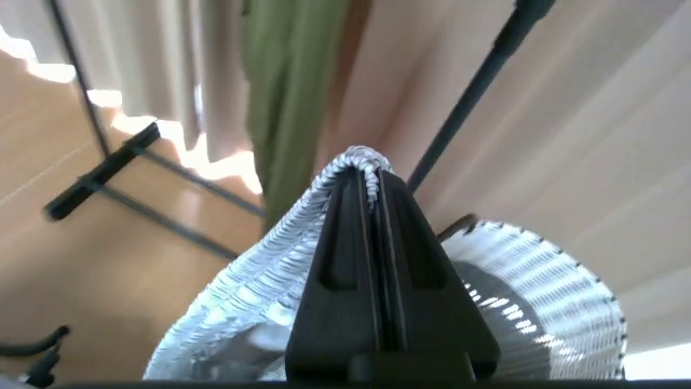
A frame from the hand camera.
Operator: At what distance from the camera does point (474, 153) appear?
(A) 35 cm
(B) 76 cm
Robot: B
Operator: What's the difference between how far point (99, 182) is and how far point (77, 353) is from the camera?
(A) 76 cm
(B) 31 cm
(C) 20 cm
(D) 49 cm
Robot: C
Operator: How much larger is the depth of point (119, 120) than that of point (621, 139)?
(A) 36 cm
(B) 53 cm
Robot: A
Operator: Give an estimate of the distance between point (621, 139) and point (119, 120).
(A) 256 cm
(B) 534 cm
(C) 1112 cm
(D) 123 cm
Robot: D
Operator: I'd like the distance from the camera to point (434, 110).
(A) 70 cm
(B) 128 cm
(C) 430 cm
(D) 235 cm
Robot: A
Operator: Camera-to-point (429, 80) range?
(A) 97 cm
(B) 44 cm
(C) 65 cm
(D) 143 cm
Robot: C
